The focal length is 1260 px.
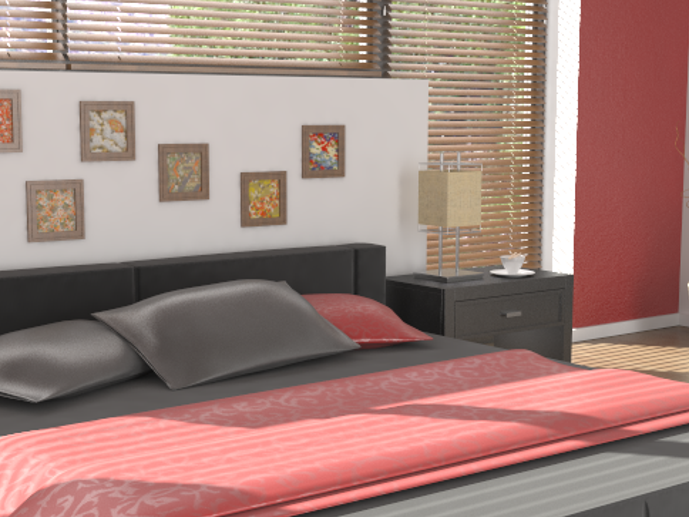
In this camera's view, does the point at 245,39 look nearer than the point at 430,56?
Yes

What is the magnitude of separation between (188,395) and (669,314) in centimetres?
360

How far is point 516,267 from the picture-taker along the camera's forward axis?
16.5 ft

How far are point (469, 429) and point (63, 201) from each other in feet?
6.21

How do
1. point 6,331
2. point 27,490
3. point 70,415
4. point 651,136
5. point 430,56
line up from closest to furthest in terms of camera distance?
point 27,490 → point 70,415 → point 6,331 → point 430,56 → point 651,136

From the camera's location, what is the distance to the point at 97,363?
3.45 metres

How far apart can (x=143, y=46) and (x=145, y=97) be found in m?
0.38

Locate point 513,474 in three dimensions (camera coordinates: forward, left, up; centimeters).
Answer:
(268, -36, -46)

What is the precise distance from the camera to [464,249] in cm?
570

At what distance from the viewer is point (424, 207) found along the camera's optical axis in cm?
494

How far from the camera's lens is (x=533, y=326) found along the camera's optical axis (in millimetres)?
4981

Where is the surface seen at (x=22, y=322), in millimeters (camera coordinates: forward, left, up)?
(3927, 1006, -200)

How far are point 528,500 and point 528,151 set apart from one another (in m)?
3.59

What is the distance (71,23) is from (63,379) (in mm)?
1630

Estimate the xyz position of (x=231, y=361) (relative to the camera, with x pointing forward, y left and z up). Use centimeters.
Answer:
(361, 32, -29)

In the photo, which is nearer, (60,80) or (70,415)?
(70,415)

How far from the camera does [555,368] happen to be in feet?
12.0

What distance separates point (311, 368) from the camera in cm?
379

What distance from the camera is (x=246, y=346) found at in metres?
3.67

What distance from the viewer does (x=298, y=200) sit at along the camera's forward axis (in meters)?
4.77

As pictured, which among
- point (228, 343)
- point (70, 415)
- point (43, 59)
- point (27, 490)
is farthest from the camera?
point (43, 59)

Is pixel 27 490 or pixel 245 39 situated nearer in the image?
pixel 27 490

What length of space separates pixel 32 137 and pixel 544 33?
2716 millimetres
